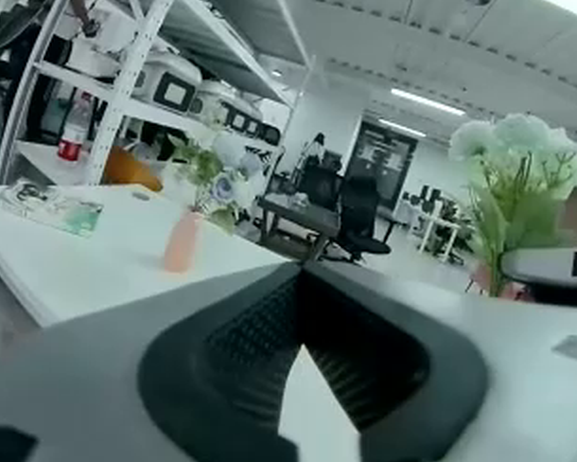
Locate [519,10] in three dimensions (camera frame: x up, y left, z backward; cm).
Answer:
(168.3, -203.5, -152.4)

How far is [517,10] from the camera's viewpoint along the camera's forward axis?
1.531 metres

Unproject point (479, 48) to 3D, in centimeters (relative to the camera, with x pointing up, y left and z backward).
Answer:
(182.8, -214.9, -232.0)

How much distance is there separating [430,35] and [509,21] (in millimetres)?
903

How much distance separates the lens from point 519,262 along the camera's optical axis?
203 millimetres

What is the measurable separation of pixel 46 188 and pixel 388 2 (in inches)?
124.76

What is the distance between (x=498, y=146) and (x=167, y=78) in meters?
1.251

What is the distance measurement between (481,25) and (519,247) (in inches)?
120.87

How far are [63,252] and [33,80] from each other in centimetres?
96.7

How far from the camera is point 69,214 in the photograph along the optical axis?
1.754 ft

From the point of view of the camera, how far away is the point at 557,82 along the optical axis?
2.194 meters

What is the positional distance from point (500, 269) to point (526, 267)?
33mm

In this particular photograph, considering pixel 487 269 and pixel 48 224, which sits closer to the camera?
pixel 487 269

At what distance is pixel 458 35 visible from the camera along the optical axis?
7.413 feet

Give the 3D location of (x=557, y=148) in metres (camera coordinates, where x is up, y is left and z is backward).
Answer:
(0.057, -0.258, -0.208)

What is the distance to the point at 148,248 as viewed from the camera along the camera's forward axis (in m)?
0.614

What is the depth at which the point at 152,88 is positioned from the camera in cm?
103.3

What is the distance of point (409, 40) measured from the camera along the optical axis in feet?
8.200

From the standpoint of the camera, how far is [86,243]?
50.9 cm
